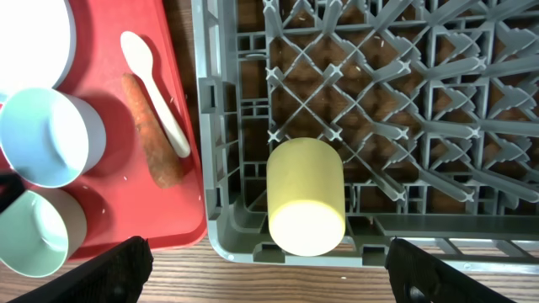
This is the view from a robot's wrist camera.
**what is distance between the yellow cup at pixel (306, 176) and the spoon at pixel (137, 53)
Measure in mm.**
251

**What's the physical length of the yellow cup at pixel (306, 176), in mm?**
92

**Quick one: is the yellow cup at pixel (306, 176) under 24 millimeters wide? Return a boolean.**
False

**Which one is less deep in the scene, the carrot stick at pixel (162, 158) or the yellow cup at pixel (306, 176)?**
yellow cup

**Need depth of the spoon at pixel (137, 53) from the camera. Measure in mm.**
318

